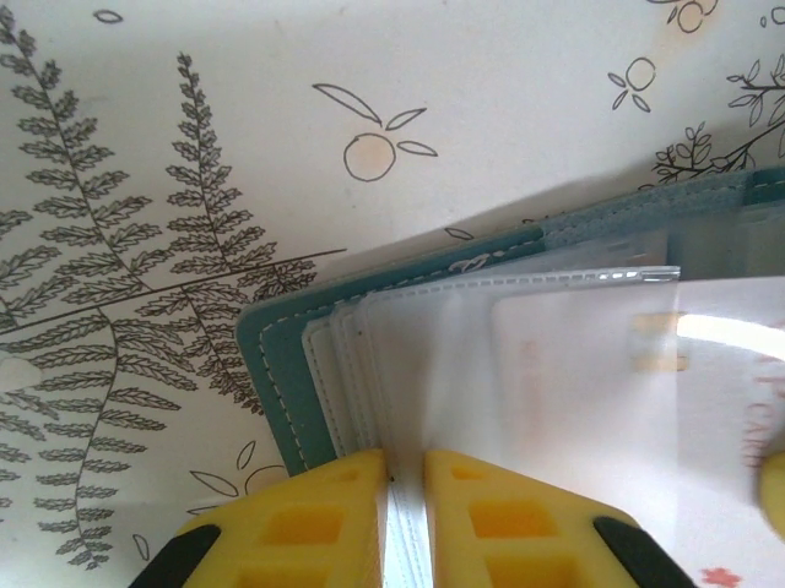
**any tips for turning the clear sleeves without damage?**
Pinch one edge lightly, turn slowly

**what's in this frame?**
A yellow two-fingered gripper is at the clear plastic sleeves of an open teal card holder, with a pale card in the top sleeve, on a surface printed with ferns and fruit.

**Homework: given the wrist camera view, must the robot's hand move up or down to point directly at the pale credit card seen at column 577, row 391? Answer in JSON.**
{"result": "up"}

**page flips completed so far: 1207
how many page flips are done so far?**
1207 page flips are done so far.

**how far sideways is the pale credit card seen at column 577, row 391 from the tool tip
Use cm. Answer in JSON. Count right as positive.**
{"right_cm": 3.3}

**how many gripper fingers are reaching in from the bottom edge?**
Two fingers

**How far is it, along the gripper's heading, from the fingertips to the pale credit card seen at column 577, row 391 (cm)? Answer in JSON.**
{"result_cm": 0.6}

